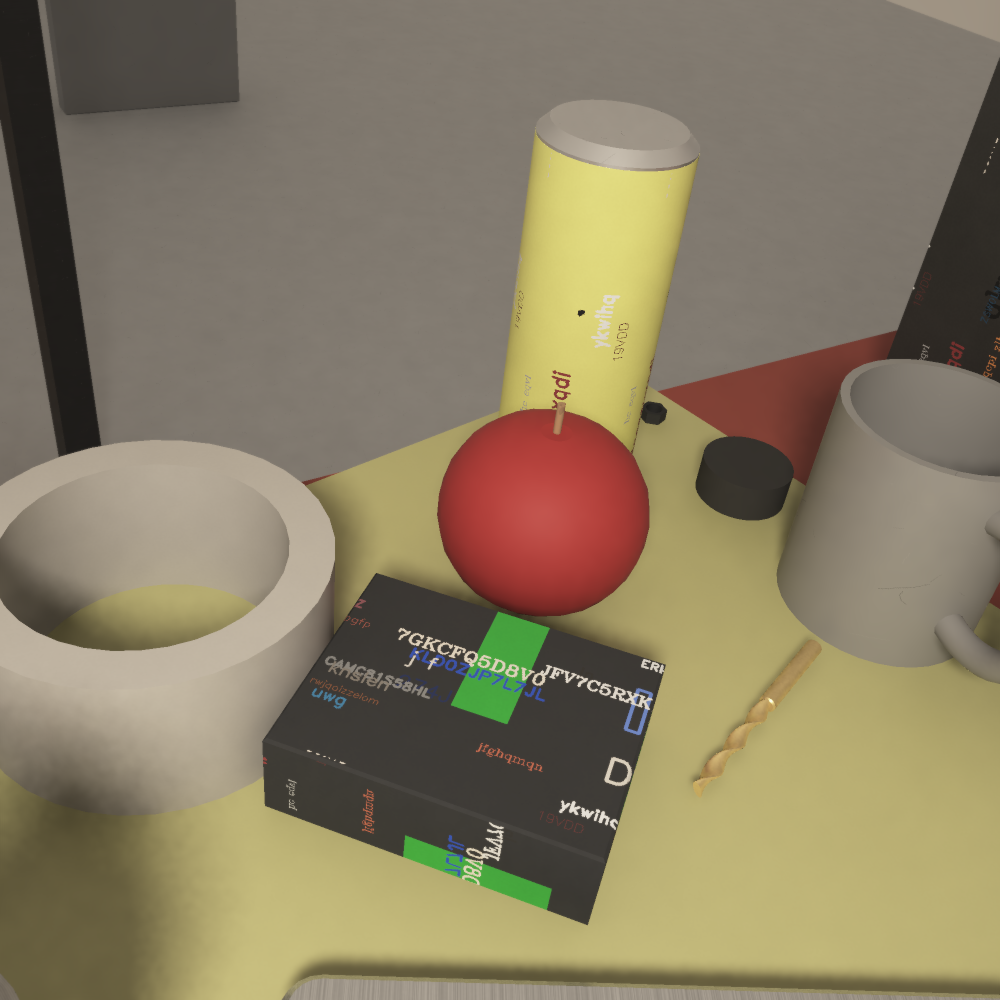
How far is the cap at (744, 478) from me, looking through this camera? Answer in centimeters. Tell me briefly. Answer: Approximately 40.6 cm.
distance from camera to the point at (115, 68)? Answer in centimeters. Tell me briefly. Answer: 298.3 cm or so.
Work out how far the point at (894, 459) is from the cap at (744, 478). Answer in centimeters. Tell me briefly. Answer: Estimated: 9.2 cm.
